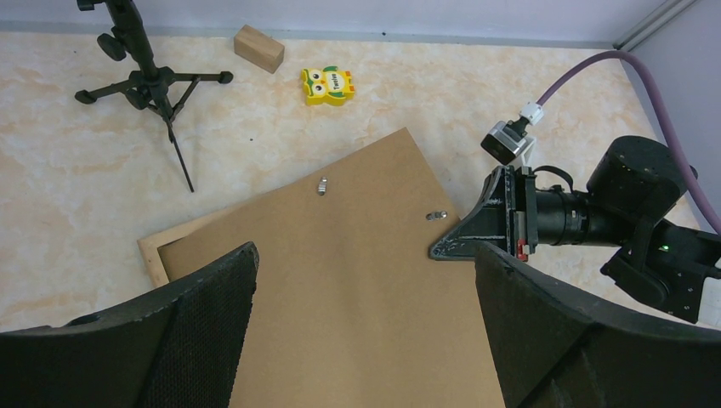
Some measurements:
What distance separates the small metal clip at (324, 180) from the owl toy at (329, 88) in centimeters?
15.1 centimetres.
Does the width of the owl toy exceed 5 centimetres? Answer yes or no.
Yes.
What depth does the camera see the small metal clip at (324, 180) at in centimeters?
43.0 centimetres.
